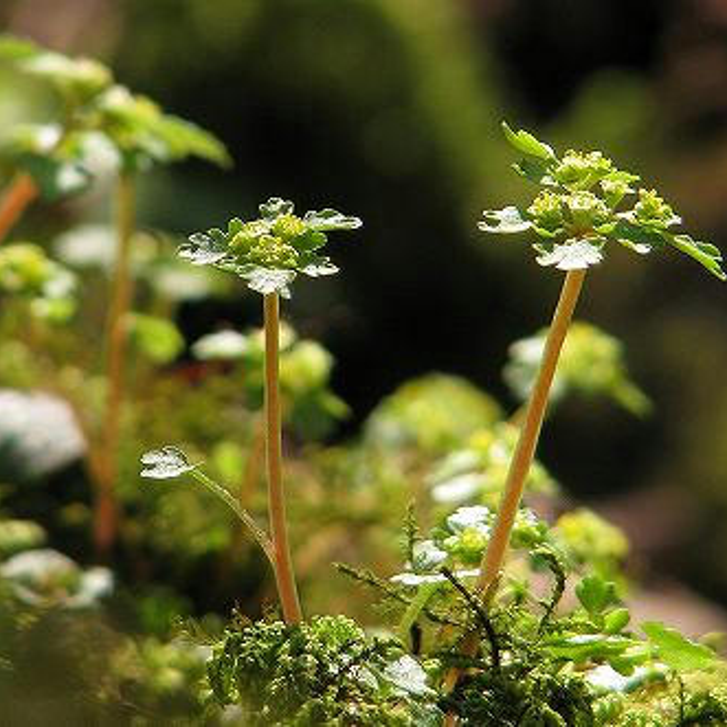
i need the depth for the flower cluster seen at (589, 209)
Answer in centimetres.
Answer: 20.5
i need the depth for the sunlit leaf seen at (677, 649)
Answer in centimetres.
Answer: 21.0
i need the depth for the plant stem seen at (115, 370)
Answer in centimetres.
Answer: 29.4
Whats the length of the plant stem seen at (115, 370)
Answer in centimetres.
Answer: 5.5
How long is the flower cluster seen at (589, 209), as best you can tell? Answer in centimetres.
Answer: 2.2
